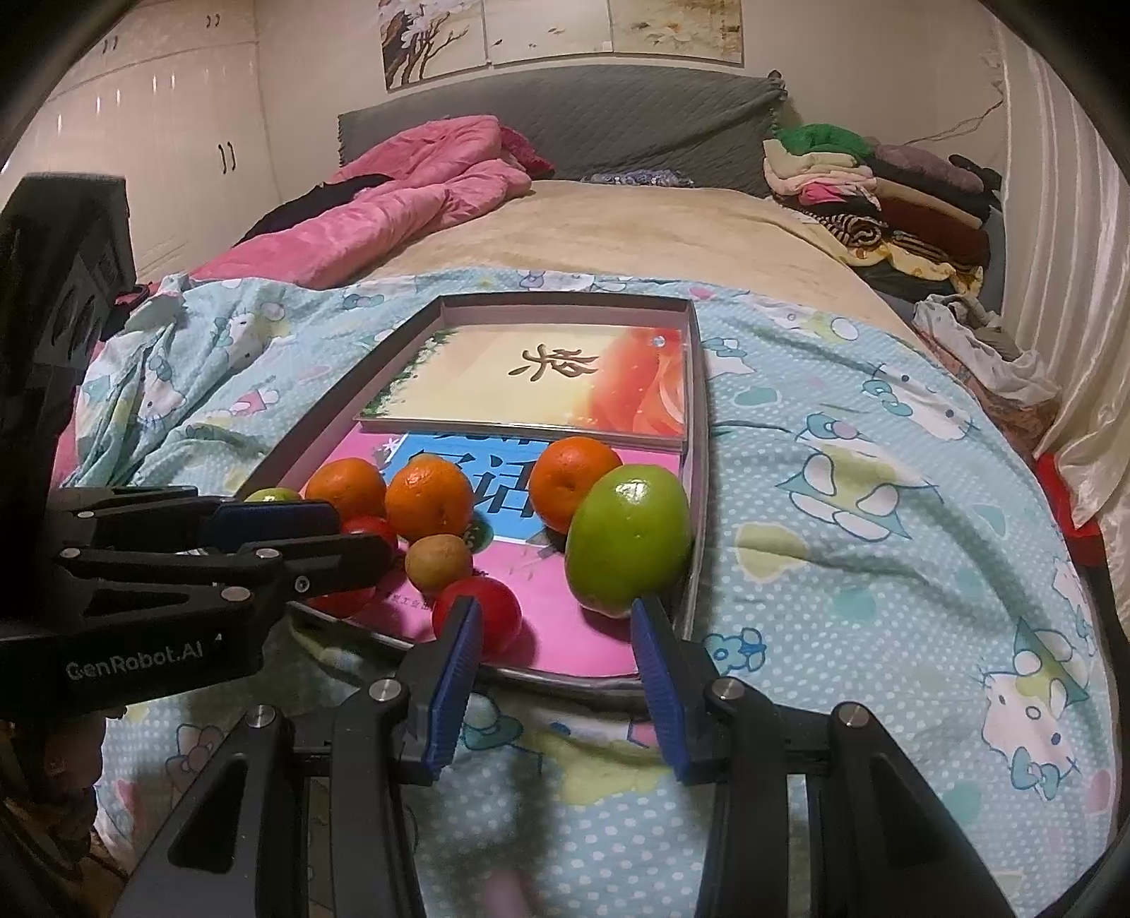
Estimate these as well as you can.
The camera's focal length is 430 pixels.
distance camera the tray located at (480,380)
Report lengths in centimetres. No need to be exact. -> 27 cm
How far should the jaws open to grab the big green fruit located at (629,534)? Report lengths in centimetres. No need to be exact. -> 4 cm
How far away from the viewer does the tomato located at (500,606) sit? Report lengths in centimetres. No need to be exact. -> 14 cm
